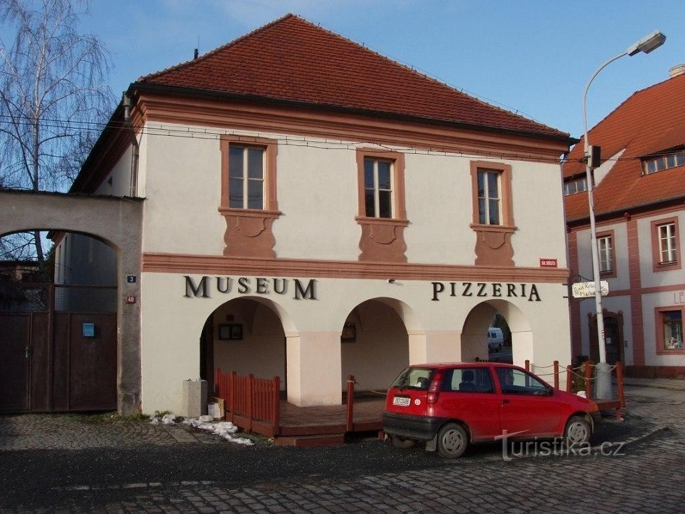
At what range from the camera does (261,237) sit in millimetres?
16359

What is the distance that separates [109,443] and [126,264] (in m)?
4.15

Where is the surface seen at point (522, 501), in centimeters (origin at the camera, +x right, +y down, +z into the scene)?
(208, 283, 878)

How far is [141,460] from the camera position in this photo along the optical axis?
35.7 ft

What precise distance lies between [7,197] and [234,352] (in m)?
6.32

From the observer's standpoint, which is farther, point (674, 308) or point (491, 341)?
point (491, 341)

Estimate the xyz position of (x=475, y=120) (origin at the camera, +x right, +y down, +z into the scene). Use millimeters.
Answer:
(3341, -3442, 19109)

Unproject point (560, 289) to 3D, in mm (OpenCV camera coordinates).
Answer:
(5622, 838, 19609)

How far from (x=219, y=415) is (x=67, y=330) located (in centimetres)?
354

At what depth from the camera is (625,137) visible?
114 ft

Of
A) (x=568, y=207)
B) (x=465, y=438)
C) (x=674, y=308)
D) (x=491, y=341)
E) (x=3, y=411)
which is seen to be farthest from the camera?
(x=491, y=341)

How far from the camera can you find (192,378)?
1532cm

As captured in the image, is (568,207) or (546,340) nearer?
(546,340)

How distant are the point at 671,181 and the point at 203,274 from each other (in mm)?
20949

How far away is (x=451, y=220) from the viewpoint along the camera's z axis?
60.4 ft

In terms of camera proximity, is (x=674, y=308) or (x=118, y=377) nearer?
(x=118, y=377)

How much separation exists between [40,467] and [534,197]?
13.8 metres

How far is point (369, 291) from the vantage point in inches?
682

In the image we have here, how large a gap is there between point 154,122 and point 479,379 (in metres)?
8.44

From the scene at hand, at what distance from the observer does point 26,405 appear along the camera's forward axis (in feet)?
48.8

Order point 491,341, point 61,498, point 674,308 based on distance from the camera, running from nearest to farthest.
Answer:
point 61,498, point 674,308, point 491,341

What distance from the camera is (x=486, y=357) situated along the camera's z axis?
21.3 metres

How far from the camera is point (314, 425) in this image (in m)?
13.0
